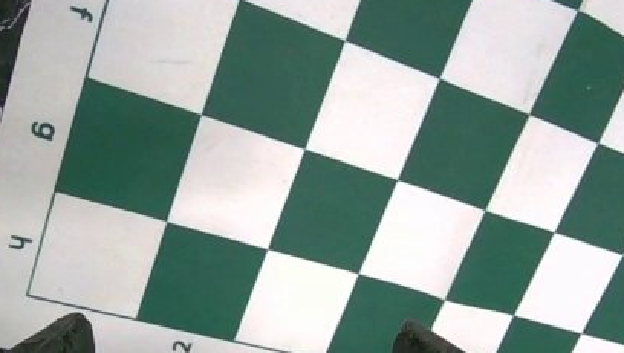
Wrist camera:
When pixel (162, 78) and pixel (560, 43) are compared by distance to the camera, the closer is pixel (162, 78).
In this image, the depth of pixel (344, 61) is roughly 222 mm.
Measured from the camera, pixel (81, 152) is 202 mm away.
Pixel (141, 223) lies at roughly 214 mm from the camera.
